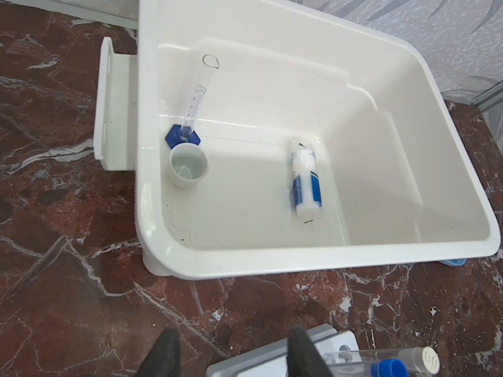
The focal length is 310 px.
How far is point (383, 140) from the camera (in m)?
0.395
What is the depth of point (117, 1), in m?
0.443
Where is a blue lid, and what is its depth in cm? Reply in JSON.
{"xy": [388, 370], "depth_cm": 19.6}
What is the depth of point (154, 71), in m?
0.205
